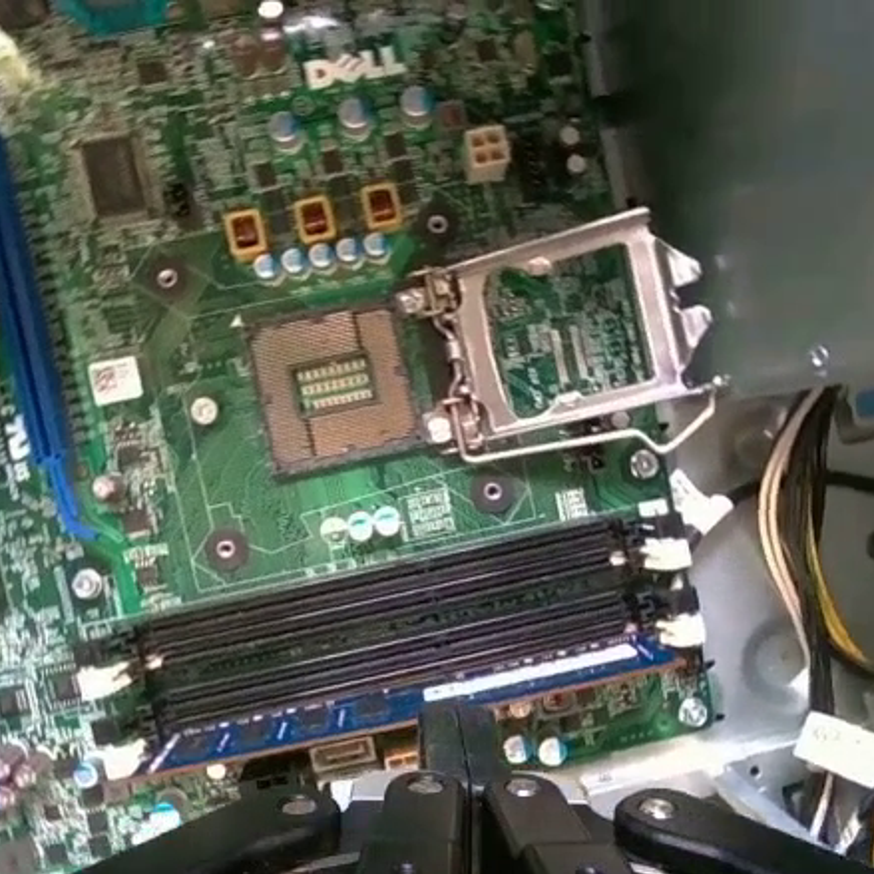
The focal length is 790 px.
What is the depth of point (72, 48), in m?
0.208
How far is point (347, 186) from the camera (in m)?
0.212
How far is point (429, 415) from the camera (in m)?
0.215
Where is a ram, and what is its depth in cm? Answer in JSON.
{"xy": [303, 727], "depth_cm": 19.8}
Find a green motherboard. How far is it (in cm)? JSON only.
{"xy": [184, 500], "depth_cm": 21.4}
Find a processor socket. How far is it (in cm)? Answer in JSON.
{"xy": [343, 389], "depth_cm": 21.4}
